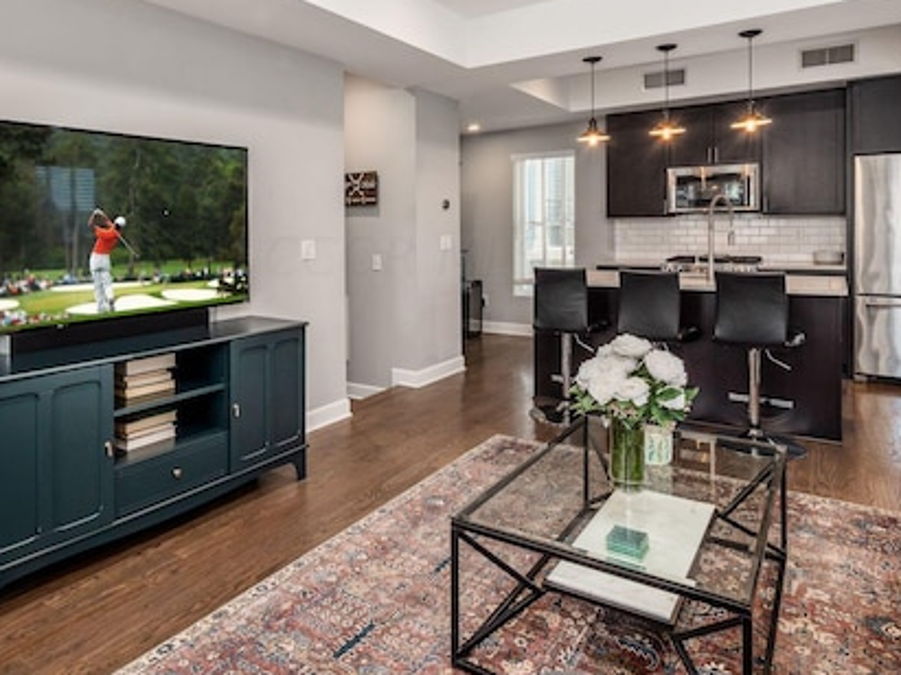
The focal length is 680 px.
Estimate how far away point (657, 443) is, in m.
2.443
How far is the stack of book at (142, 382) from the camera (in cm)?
300.4
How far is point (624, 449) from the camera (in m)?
2.299
